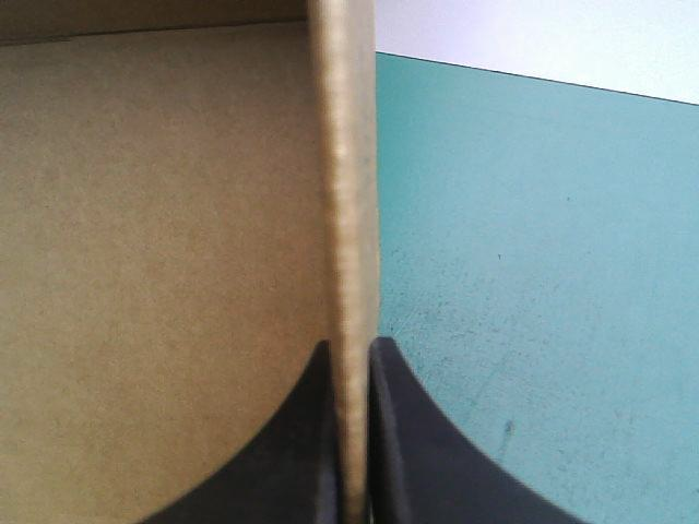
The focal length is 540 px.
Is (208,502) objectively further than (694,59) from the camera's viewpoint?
No

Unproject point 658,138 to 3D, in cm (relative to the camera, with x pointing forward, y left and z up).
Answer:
(52.9, -30.0, 9.6)

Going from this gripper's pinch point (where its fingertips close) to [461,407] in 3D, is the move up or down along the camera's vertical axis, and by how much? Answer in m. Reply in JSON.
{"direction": "down", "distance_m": 0.105}

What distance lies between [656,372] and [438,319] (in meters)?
0.173

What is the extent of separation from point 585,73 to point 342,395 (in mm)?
579

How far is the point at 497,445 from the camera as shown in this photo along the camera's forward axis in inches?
16.42

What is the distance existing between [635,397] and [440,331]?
15.5cm

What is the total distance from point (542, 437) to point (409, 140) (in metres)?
0.307

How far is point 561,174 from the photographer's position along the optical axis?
0.524 m

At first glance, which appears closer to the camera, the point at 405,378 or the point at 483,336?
the point at 405,378

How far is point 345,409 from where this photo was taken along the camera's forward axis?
3.47 inches

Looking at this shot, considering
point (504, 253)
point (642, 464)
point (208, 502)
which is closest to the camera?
point (208, 502)

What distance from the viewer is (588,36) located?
0.594 meters

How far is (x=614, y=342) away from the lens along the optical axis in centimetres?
44.3

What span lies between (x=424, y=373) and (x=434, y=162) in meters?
0.215

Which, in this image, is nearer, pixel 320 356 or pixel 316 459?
pixel 316 459

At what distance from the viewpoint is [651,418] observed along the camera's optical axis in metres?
0.413

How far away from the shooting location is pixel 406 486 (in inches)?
2.64

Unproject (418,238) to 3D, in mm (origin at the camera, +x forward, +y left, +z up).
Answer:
(509, -66, -2)

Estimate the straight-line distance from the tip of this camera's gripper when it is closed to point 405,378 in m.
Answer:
0.026

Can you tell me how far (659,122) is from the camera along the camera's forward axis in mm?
537

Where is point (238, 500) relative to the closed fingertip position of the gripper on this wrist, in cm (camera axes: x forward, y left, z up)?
(-5.9, 1.4, 0.1)

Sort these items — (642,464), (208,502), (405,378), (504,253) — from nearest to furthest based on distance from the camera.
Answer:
(208,502), (405,378), (642,464), (504,253)

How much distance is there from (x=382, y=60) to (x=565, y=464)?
0.448m

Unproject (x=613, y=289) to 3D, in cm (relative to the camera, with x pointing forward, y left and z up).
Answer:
(46.3, -22.5, -4.5)

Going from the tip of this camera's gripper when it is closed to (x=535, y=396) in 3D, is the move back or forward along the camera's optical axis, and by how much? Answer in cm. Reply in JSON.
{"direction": "forward", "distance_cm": 30.8}

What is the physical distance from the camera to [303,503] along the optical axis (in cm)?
6.2
